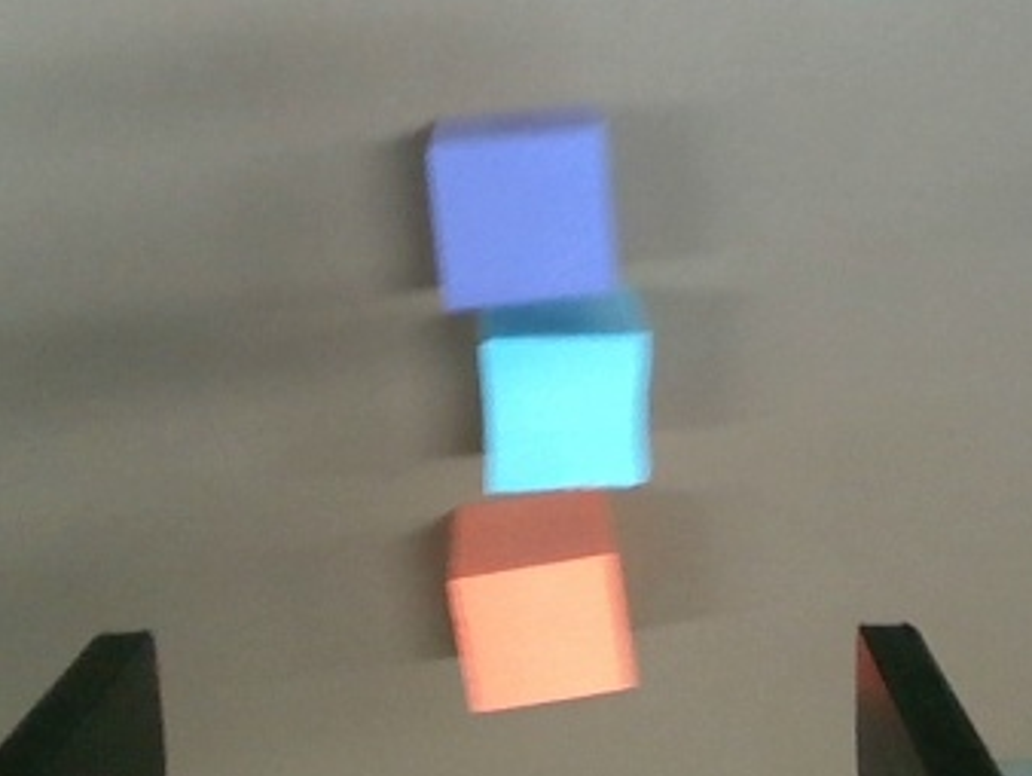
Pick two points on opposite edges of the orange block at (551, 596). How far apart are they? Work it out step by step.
Real size ≈ 6.5 cm
Edge pixels: (454, 610), (623, 586)
Apparent size = √((623 − 454)² + (610 − 586)²) = 171 px
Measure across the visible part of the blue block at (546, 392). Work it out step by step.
Real size ≈ 6.0 cm
Edge pixels: (484, 396), (649, 388)
Apparent size = √((649 − 484)² + (396 − 388)²) = 165 px
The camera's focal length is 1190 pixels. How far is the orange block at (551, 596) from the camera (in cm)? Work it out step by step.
Depth = focal length × real size ÷ apparent size = 1190 × 6.5 ÷ 171 = 45.2 cm
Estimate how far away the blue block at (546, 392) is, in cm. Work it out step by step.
Depth = focal length × real size ÷ apparent size = 1190 × 6.0 ÷ 165 = 43.3 cm
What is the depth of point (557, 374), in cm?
42.9
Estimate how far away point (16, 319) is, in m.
0.463
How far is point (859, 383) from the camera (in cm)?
49.9
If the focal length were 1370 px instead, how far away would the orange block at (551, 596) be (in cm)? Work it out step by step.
Depth = focal length × real size ÷ apparent size = 1370 × 6.5 ÷ 171 = 52.1 cm
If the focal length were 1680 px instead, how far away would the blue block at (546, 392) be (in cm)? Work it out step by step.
Depth = focal length × real size ÷ apparent size = 1680 × 6.0 ÷ 165 = 61.1 cm
